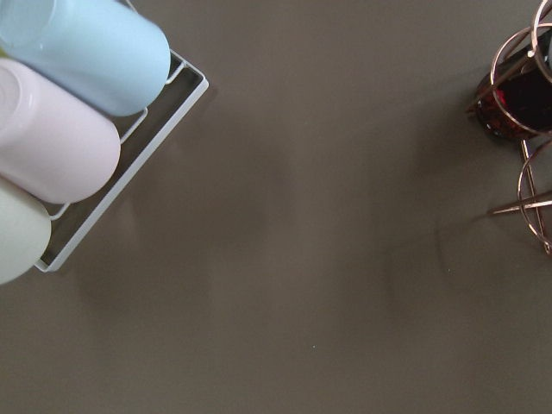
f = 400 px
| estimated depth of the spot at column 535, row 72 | 275mm |
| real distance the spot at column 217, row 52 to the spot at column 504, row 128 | 278mm |
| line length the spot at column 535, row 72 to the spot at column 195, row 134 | 287mm |
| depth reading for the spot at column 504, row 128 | 341mm |
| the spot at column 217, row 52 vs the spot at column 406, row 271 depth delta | 54mm |
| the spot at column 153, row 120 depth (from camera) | 403mm |
